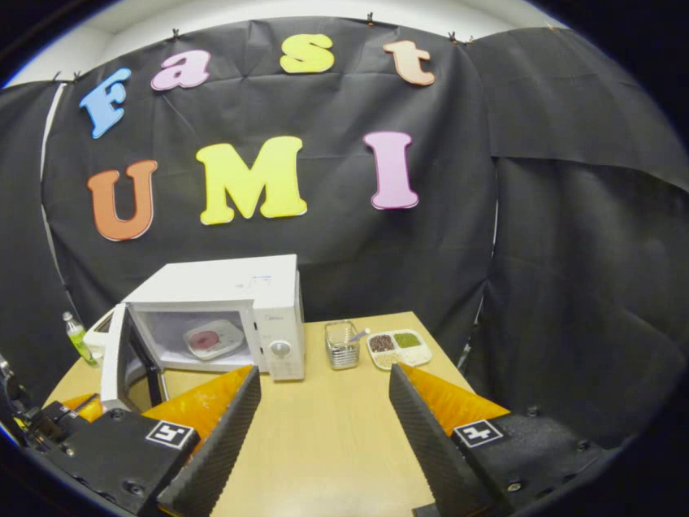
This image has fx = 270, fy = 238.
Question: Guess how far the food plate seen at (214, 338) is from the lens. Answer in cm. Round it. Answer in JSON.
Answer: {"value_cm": 61}

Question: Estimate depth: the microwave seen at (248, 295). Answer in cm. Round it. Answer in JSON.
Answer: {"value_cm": 50}

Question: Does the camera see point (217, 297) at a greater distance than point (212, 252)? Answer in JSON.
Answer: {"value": false}

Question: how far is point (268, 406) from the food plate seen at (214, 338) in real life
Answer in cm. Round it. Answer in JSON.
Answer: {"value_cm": 27}

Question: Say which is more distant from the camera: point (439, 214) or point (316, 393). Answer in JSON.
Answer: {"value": "point (439, 214)"}

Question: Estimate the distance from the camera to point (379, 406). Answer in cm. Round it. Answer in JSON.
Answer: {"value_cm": 47}

